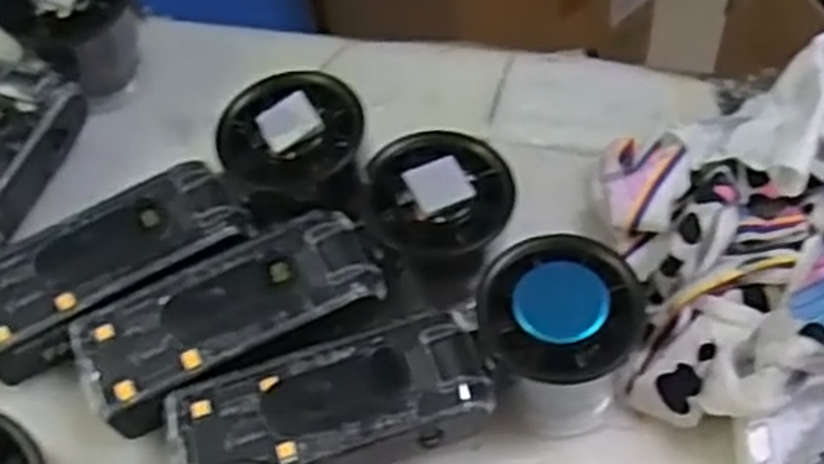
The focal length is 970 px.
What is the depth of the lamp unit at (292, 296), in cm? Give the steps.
Opposite edges: (85, 391), (502, 159)
True size ≈ 17.9 cm
Apparent size = √((502 - 85)² + (391 - 159)²) = 477 px
Distance from the camera = focal length × true size / apparent size = 970 × 17.9 / 477 = 36.4 cm
